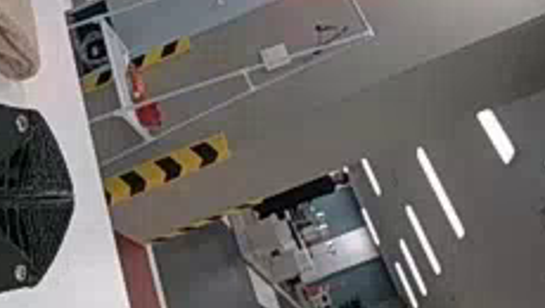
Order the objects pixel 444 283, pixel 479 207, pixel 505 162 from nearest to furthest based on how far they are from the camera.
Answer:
pixel 505 162
pixel 479 207
pixel 444 283

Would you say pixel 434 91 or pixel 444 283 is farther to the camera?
pixel 444 283

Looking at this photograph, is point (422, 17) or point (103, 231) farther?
point (422, 17)

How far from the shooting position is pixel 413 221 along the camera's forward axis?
8.752m

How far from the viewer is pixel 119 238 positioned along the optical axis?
9.517ft

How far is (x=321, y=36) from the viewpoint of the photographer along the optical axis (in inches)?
99.07

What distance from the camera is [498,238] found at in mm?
5169

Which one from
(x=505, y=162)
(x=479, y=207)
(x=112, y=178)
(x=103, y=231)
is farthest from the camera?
(x=479, y=207)

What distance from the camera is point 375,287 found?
563.70 inches

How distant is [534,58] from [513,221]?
240.3 centimetres

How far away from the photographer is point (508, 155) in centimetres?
415.8

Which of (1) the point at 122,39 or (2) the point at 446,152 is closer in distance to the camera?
(1) the point at 122,39

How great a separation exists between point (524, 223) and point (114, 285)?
453.7 centimetres

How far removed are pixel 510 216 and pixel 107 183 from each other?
3.684 meters

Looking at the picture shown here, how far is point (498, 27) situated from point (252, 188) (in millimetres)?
1449

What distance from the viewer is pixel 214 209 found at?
2998 millimetres

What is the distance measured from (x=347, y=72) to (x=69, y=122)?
193.2 centimetres

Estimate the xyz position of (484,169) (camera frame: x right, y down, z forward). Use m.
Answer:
(1.966, 0.153, 4.898)

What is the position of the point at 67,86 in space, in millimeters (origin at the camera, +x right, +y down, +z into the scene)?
(-274, -90, 680)

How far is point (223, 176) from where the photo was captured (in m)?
2.675

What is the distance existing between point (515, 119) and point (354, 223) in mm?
9640

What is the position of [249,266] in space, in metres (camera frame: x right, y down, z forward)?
(-0.321, 1.565, 7.036)

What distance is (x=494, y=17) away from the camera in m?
2.410
